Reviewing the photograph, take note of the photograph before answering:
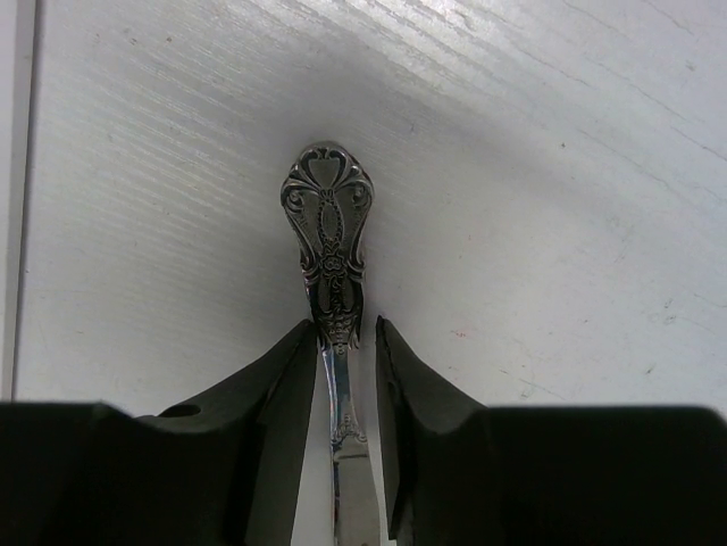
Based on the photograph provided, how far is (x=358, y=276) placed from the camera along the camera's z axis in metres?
0.135

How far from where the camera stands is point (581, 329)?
6.09 inches

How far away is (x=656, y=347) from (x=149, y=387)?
0.182 meters

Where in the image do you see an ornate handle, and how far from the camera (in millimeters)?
(328, 216), 126 millimeters

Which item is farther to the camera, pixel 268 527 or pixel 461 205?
pixel 461 205

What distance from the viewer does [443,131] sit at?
0.398 feet

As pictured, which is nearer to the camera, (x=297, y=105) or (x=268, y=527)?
(x=268, y=527)

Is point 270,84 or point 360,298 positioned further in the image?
point 360,298

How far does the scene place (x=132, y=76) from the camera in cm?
11.1

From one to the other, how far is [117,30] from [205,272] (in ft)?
0.218

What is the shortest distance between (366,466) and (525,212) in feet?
0.371

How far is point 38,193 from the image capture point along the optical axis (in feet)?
0.402

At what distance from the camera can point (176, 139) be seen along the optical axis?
4.66 inches

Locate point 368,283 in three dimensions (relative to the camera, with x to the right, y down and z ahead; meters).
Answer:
(0.001, 0.001, 0.141)

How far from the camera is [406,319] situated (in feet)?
0.487

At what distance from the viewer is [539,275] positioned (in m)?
0.144

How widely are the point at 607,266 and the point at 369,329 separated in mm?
80

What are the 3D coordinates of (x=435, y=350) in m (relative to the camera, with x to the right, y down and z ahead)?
(0.025, 0.025, 0.155)
